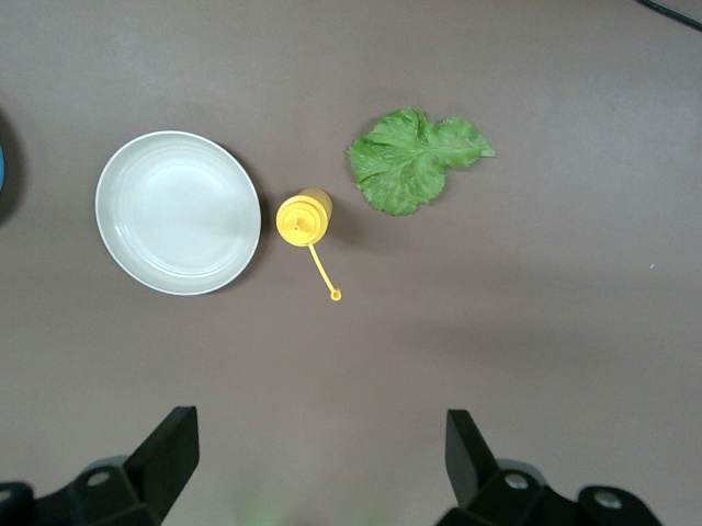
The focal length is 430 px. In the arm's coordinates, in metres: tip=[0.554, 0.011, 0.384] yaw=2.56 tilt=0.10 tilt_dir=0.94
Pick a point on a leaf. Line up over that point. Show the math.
Leaf: at (400, 161)
Going straight down, the gripper lands at: (343, 245)
Error right in the image ≈ 0.070 m
Error up in the image ≈ 0.103 m
Image right, in the arm's axes = (cos(yaw), sin(yaw)) = (cos(2.56), sin(2.56)) = (-0.836, 0.549)
Image up, in the arm's axes = (-sin(yaw), cos(yaw)) = (-0.549, -0.836)
Move = error right · image right + error up · image up = 0.070 · (-0.836, 0.549) + 0.103 · (-0.549, -0.836) = (-0.115, -0.048) m
Target = tip + move = (0.554, 0.011) + (-0.115, -0.048) = (0.439, -0.037) m
Length of the move = √((-0.115)² + (-0.048)²) = 0.125 m
Lined up to begin with (within 0.02 m)? 0.125 ≥ 0.02, so no
